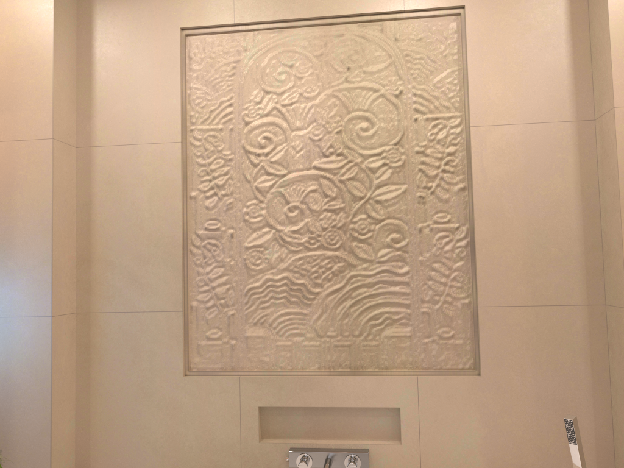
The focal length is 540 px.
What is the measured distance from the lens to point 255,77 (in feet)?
6.77

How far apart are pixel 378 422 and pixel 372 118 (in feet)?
3.63

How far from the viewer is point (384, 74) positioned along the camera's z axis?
2.01 metres

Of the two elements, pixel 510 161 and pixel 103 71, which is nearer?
pixel 510 161

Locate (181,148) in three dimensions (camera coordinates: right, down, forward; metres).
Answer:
(-0.50, -0.32, 2.05)

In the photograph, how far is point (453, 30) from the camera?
198 centimetres

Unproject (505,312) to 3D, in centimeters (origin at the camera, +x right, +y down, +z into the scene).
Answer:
(67, 27, 188)

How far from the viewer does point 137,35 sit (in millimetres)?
2101

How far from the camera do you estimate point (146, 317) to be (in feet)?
6.66

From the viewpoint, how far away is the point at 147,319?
2.03 meters

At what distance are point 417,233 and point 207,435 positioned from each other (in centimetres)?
106

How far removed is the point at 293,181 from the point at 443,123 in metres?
0.59

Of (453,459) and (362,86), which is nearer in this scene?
(453,459)

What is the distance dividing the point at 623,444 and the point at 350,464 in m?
0.88

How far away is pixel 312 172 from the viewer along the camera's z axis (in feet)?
6.61

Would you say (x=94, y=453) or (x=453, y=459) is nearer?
(x=453, y=459)

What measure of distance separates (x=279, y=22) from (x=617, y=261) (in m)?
1.46

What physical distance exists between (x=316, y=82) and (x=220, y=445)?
4.55 ft

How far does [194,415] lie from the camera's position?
6.52 ft

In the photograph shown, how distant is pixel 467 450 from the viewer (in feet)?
6.12

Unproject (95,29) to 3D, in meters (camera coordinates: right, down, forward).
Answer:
(-0.85, -0.80, 2.12)
